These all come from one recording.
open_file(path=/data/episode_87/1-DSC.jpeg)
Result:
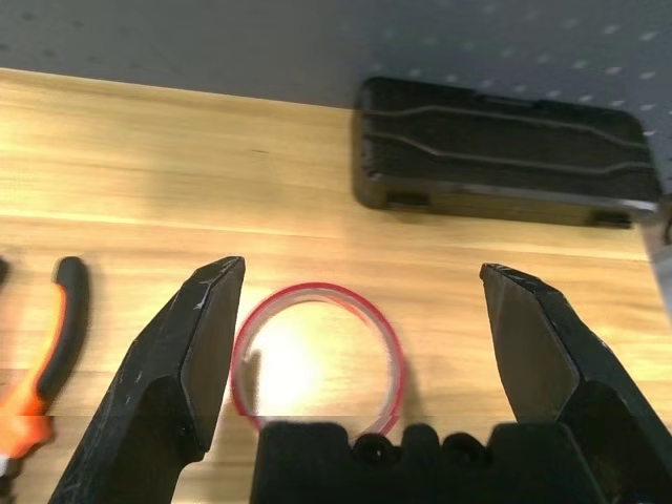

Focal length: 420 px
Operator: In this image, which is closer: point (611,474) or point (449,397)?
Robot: point (611,474)
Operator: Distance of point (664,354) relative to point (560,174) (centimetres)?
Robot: 12.8
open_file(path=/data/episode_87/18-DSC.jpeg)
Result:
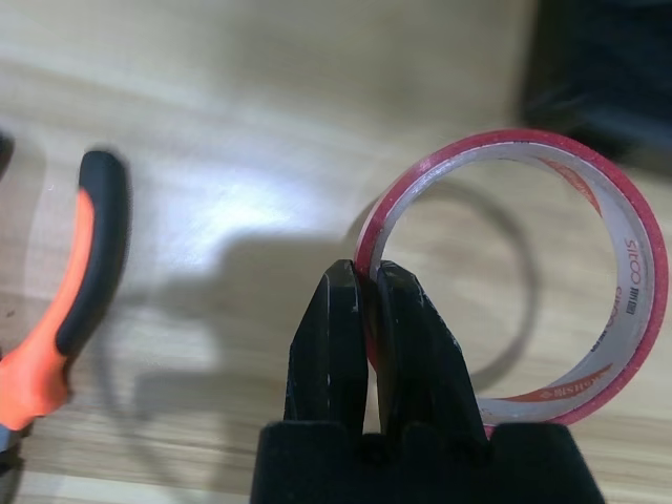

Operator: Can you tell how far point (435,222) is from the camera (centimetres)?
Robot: 17.1
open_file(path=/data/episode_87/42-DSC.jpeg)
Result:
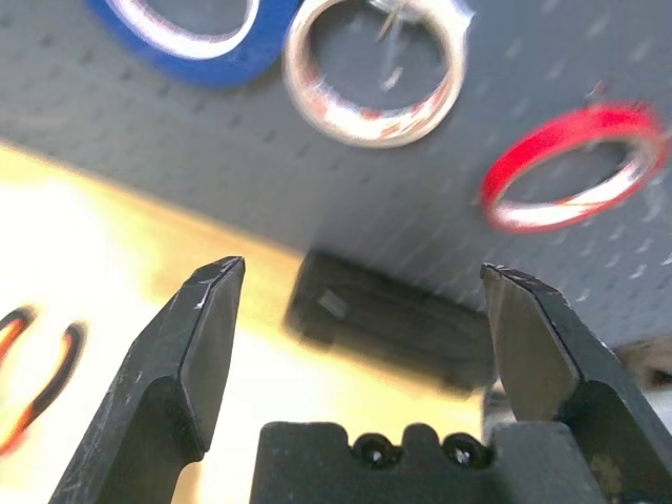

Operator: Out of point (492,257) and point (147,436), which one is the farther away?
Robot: point (492,257)
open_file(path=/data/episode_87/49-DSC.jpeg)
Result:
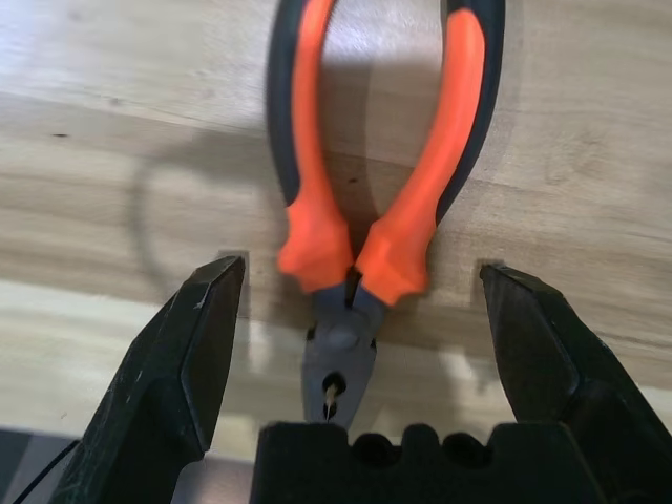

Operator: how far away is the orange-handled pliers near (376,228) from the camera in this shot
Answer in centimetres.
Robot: 10.9
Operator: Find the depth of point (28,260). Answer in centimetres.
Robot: 12.7
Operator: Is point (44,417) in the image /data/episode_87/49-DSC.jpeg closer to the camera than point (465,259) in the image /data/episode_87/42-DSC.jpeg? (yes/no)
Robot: yes
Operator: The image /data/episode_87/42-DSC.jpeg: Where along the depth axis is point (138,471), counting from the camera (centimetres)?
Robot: 6.7
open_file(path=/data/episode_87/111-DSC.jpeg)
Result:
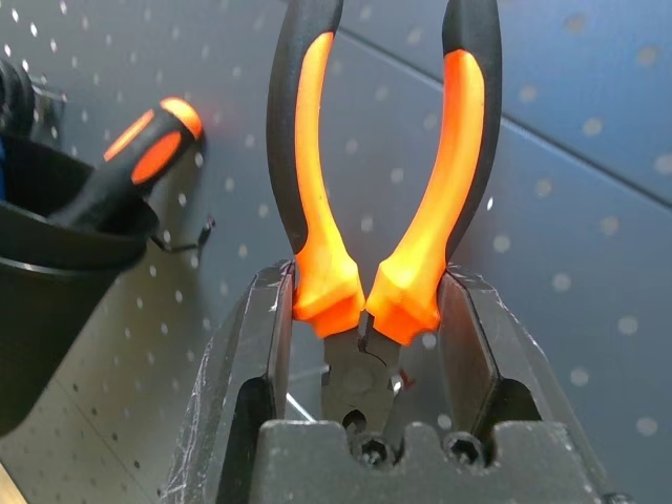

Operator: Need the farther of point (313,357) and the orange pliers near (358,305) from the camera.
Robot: point (313,357)
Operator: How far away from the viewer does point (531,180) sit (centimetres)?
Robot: 14.9
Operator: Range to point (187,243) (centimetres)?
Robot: 23.1
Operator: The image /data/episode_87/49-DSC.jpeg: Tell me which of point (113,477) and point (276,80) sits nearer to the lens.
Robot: point (113,477)
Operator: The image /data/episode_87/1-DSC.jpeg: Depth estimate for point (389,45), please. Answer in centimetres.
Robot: 24.4
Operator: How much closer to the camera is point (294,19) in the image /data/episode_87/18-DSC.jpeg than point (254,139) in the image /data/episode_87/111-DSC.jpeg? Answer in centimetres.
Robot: 3.9
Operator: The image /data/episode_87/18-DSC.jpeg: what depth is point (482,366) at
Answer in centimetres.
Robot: 17.1
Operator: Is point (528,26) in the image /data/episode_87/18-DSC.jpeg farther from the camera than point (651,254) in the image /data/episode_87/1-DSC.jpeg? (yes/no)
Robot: no
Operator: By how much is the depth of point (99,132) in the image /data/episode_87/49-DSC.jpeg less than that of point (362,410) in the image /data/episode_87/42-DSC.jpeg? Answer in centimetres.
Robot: 24.2
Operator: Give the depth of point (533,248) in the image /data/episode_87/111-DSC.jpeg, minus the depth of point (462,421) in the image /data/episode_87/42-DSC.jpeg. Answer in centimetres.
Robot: -23.3
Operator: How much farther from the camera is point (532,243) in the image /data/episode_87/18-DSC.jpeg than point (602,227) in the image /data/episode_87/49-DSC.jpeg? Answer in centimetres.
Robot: 5.5
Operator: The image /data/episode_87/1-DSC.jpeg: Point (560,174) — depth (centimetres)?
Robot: 25.9
